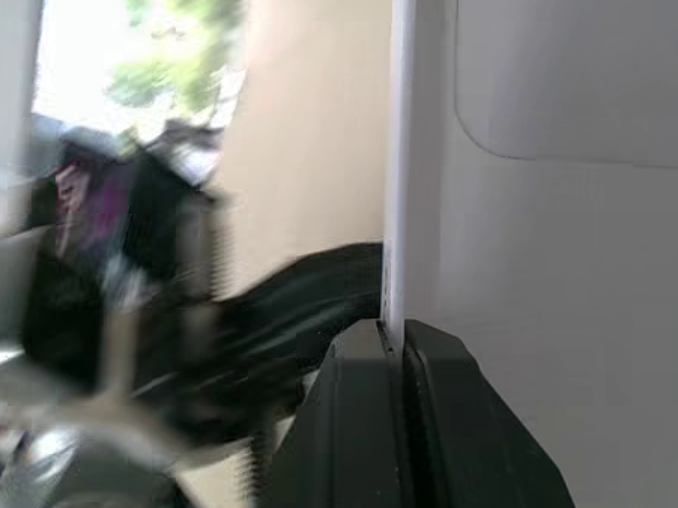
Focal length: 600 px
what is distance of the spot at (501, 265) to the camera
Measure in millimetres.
about 107 mm
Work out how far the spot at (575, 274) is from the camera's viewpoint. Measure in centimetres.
about 10.7 cm
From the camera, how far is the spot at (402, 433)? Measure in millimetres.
about 69 mm
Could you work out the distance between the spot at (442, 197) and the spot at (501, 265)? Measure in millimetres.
about 16 mm
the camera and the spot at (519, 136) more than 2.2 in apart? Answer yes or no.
yes
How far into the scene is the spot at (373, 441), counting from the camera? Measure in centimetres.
about 6.4 cm
